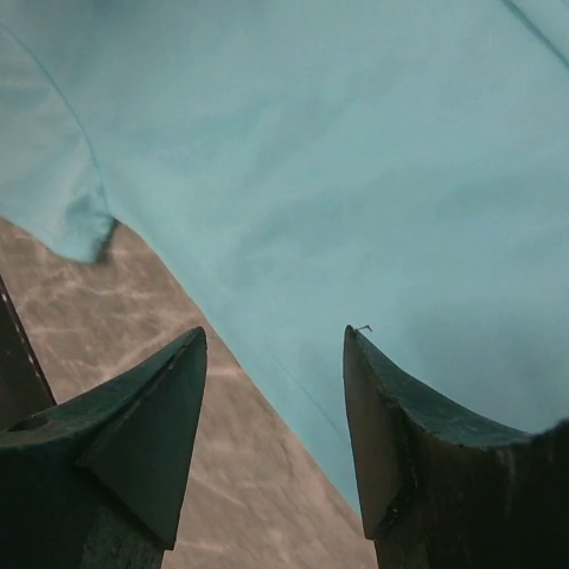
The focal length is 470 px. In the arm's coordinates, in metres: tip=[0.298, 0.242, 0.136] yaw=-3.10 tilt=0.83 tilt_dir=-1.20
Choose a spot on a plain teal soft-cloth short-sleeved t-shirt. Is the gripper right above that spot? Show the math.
Plain teal soft-cloth short-sleeved t-shirt: pixel (428, 172)
Going straight down, the gripper lands at: (354, 294)
Offset right in the image ~ 0.039 m
Offset up in the image ~ 0.065 m
Image right, in the arm's axes = (cos(yaw), sin(yaw)) = (cos(-3.10), sin(-3.10)) = (-0.999, -0.042)
Image up, in the arm's axes = (-sin(yaw), cos(yaw)) = (0.042, -0.999)
Move = offset right * image right + offset up * image up = 0.039 * (-0.999, -0.042) + 0.065 * (0.042, -0.999) = (-0.036, -0.067) m
New position = tip + move = (0.298, 0.242) + (-0.036, -0.067) = (0.262, 0.175) m
Distance to move = sqrt((-0.036)**2 + (-0.067)**2) = 0.076 m
Lined up (within 0.02 m)? 0.076 >= 0.02, so no
